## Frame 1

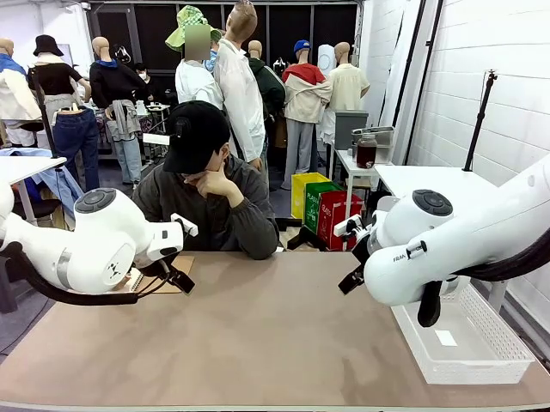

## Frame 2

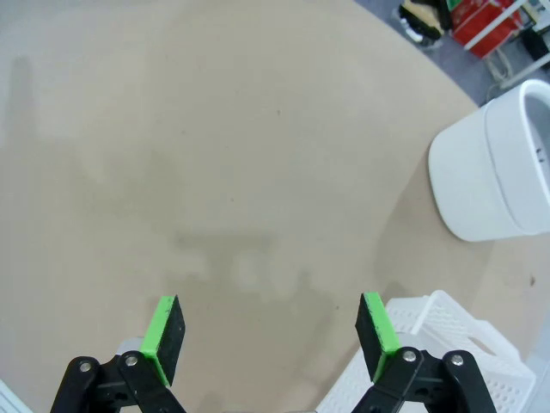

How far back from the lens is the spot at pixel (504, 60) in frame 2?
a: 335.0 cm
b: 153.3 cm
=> b
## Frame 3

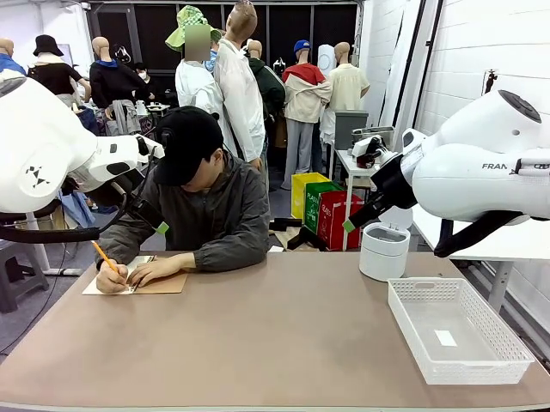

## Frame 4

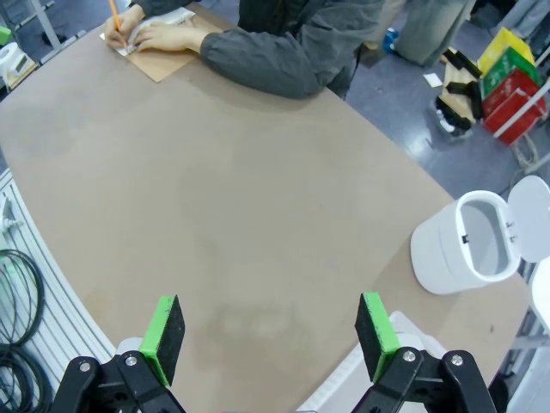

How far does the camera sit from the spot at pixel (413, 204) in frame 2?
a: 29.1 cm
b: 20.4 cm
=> a
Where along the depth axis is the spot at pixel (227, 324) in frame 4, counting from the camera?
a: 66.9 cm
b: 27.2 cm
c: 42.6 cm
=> c
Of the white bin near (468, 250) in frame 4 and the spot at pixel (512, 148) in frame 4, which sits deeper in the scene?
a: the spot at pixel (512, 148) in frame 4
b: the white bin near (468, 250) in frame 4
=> a
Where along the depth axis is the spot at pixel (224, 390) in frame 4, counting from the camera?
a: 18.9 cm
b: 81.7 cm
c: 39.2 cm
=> c
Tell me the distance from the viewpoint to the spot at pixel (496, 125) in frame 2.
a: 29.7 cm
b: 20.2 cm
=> b
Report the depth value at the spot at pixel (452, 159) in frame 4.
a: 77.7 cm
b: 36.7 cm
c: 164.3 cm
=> c
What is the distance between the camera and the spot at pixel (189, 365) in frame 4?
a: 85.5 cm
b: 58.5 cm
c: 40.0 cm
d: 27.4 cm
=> c
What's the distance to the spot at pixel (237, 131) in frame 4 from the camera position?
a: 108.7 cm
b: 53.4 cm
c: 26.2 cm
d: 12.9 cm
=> b
